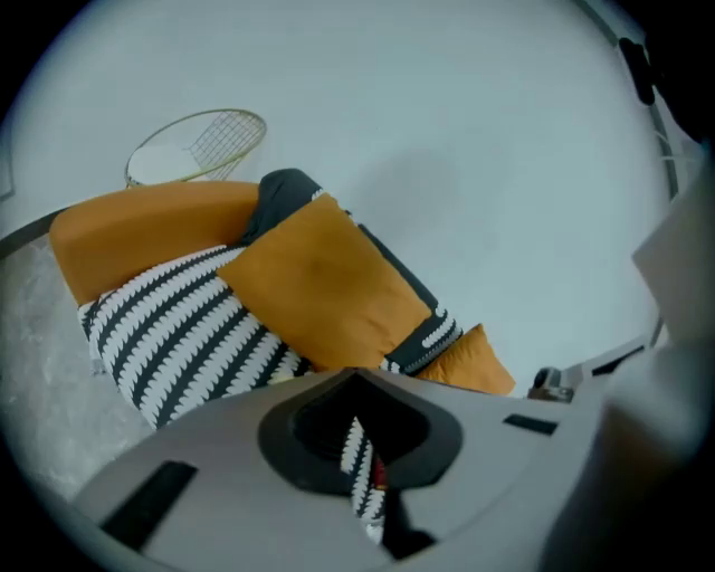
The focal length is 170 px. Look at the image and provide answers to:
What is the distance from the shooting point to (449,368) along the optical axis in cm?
50.3

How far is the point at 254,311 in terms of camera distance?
1.133 ft

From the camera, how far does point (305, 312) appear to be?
34.2cm

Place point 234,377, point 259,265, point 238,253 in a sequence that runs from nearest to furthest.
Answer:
1. point 234,377
2. point 259,265
3. point 238,253

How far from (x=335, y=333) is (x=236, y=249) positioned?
41.2cm

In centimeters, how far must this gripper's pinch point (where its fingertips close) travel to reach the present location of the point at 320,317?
25.0

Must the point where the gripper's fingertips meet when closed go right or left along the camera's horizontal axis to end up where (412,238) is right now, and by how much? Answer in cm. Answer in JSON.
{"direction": "right", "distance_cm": 18.1}

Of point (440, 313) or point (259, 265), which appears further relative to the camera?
point (440, 313)

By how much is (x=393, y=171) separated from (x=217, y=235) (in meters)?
0.564

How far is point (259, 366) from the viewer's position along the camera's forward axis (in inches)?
11.98

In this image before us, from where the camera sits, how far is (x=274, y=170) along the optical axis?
1.637ft

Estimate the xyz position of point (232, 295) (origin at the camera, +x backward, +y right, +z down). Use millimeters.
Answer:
(-360, -306, 22)

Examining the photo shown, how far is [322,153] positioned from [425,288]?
1.855 feet

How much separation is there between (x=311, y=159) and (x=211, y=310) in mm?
537

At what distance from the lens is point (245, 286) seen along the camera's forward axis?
0.340m

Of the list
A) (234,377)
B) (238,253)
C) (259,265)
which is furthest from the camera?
(238,253)

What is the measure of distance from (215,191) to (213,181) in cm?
5.2

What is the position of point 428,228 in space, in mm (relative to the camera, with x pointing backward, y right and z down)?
(-520, 237, -194)

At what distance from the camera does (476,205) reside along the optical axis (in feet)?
1.478

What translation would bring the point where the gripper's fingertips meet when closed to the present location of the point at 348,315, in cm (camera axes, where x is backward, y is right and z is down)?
(-24.9, -2.8, 0.9)

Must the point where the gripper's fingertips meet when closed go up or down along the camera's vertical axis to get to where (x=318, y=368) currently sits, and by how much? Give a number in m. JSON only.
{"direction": "down", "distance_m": 0.127}

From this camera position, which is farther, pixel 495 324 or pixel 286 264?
pixel 495 324

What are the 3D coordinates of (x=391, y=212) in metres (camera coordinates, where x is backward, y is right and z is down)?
(-0.525, 0.113, -0.245)

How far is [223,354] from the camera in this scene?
270mm

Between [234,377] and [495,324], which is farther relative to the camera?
[495,324]

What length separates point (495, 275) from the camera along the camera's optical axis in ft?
1.706

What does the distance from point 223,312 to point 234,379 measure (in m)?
0.151
